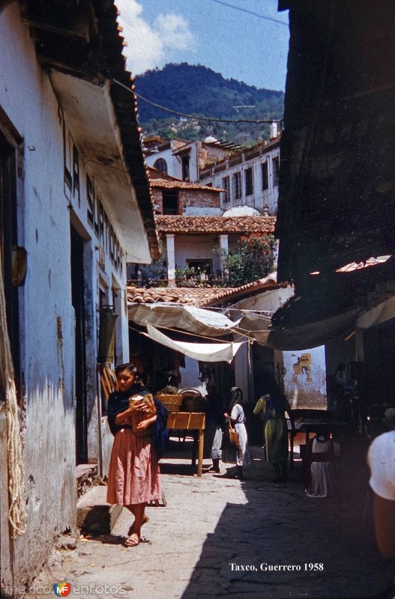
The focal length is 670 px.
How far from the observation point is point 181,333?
1451cm

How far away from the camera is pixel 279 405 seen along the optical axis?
11586mm

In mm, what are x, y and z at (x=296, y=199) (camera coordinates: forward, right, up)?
(5871, 868, 878)

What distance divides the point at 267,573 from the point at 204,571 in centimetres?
47

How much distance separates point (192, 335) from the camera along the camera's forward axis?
14.2 meters

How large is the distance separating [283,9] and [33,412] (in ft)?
9.37

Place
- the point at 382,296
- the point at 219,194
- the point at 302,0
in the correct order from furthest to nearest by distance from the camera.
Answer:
the point at 219,194
the point at 382,296
the point at 302,0

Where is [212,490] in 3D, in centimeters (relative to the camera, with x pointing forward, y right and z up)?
(943, 21, -270)

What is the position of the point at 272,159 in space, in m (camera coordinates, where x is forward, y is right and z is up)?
(42.91, 4.81, 9.01)

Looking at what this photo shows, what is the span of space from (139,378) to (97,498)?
4.28ft

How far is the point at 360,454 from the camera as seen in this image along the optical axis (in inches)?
310

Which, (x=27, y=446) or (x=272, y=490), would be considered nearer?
(x=27, y=446)

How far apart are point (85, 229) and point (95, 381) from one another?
1.79 metres

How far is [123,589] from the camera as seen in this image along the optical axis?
452cm

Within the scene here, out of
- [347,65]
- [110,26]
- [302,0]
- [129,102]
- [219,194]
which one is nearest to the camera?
[302,0]

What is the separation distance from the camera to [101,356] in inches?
318

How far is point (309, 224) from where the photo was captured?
257 inches

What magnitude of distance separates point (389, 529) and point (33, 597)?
2250 millimetres

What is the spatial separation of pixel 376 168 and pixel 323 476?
475cm

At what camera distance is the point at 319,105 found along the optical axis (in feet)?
13.4

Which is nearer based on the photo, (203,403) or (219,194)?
(203,403)

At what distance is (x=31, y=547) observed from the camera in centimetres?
431

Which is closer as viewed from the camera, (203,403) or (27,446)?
(27,446)
